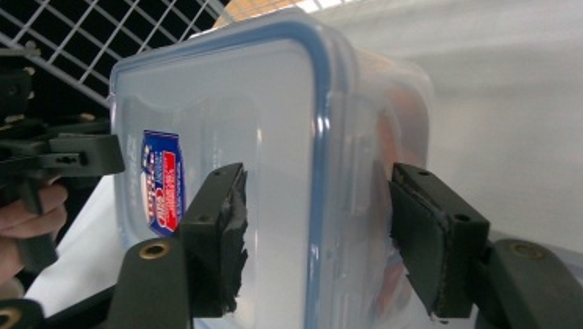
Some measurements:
farther of the surface at [513, 54] and the surface at [323, 191] = the surface at [513, 54]
lens-to-surface at [317, 155] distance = 8.3 cm
the surface at [298, 296] depth value = 8.9 cm
